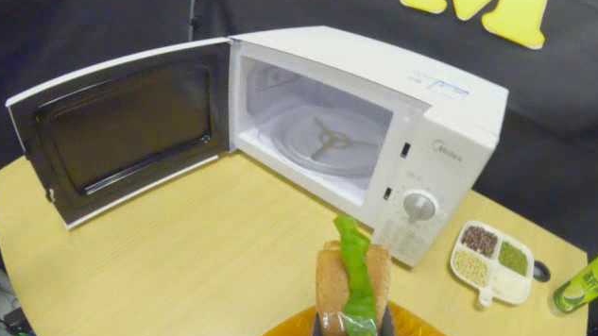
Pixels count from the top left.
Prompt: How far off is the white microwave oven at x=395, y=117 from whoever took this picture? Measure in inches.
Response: Its depth is about 13.4 inches.

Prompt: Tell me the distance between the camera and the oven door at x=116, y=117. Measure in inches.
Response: The camera is 15.0 inches from the oven door at x=116, y=117.

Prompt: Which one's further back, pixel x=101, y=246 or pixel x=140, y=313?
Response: That's pixel x=101, y=246.

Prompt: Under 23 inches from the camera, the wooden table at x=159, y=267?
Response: Yep.

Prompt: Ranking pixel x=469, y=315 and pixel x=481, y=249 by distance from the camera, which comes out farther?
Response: Pixel x=481, y=249 is further.

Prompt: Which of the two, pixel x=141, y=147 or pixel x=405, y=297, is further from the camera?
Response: Pixel x=141, y=147 is deeper.

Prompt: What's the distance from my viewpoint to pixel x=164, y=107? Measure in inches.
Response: The depth is 17.2 inches.

